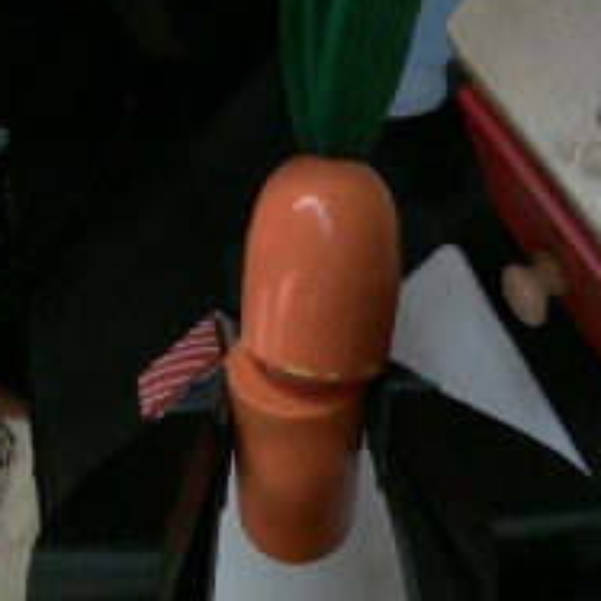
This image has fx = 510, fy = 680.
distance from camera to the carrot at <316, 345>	110 mm.
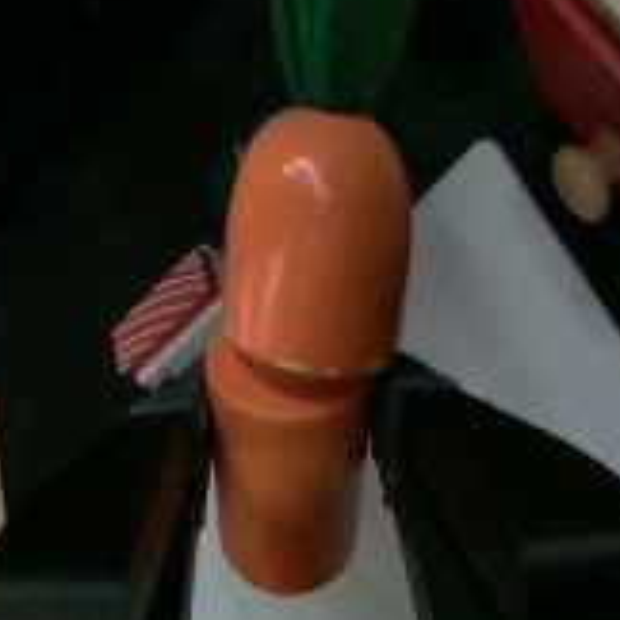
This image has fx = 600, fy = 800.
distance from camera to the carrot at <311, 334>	111 mm.
